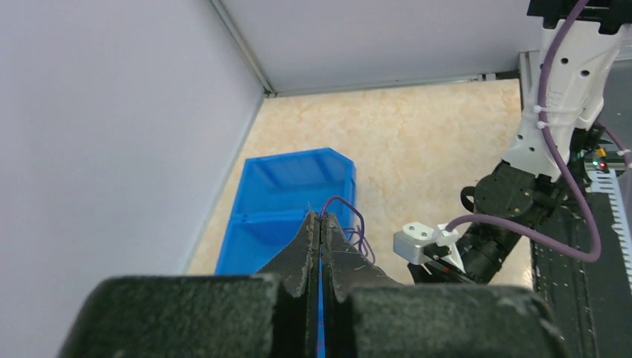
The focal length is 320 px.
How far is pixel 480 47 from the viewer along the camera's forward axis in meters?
0.78

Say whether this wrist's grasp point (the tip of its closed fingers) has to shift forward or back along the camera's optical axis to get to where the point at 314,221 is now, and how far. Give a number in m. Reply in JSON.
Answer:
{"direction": "back", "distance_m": 0.020}

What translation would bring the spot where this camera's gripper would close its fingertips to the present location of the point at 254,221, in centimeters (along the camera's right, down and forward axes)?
(-13.1, 6.5, 48.5)

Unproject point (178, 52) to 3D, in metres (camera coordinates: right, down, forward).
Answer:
(-0.341, -0.301, 0.762)

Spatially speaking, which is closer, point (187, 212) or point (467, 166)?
point (467, 166)

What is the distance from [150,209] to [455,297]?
787 mm

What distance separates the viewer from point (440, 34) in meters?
0.77

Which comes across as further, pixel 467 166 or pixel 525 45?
pixel 525 45

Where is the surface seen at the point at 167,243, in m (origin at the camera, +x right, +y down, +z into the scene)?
(-0.362, 0.152, 0.754)

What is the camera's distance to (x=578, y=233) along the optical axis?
52.6 cm

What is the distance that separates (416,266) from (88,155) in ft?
1.98

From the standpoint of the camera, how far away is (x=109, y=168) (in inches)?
24.65

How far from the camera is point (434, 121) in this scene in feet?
2.48

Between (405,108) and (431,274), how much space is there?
52.2 cm

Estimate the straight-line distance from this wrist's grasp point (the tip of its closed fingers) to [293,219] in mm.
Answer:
461

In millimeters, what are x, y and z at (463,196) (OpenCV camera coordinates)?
(180, 22, 406)

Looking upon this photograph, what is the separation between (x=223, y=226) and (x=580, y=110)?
0.72 meters

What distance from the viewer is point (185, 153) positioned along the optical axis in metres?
0.79

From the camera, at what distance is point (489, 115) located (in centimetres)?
71.2

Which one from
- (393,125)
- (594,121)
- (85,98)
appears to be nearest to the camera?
(594,121)

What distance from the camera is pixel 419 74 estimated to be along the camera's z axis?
0.89 metres

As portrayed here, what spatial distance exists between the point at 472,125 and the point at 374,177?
245 mm

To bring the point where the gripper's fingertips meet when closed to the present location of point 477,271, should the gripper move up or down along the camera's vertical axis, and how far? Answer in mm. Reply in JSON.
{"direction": "down", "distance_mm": 89}

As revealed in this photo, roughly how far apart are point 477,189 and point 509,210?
4.0 centimetres

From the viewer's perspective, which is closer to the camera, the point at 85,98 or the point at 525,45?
the point at 85,98

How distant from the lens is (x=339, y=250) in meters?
0.10

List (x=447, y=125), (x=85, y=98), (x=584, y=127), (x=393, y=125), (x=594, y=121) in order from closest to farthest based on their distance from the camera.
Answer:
1. (x=584, y=127)
2. (x=594, y=121)
3. (x=85, y=98)
4. (x=447, y=125)
5. (x=393, y=125)
